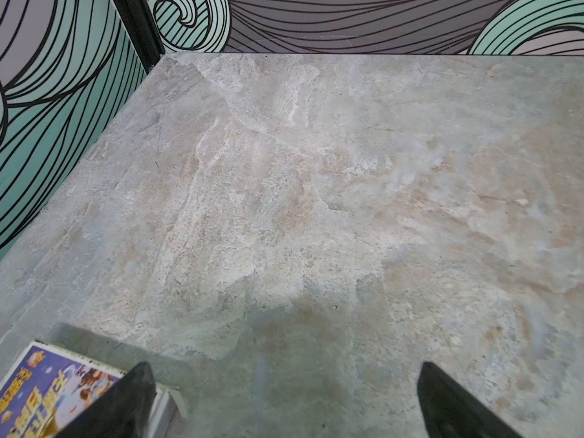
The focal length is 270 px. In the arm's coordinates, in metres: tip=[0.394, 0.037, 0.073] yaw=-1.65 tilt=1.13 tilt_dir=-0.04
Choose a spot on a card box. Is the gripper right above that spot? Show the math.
Card box: at (39, 391)
Going straight down, the gripper lands at: (294, 400)
Error right in the picture: about -0.130 m
Error up in the picture: about 0.004 m
Picture right, in the arm's axes = (cos(yaw), sin(yaw)) = (cos(-1.65), sin(-1.65)) = (-0.079, -0.997)
Picture up, in the arm's axes = (-sin(yaw), cos(yaw)) = (0.997, -0.079)
Move = error right * picture right + error up * picture up = -0.130 * (-0.079, -0.997) + 0.004 * (0.997, -0.079) = (0.014, 0.129) m
New position = tip + move = (0.394, 0.037) + (0.014, 0.129) = (0.408, 0.166) m
Distance to move = sqrt(0.014^2 + 0.129^2) = 0.130 m
Lined up (within 0.02 m)? 0.130 >= 0.02, so no
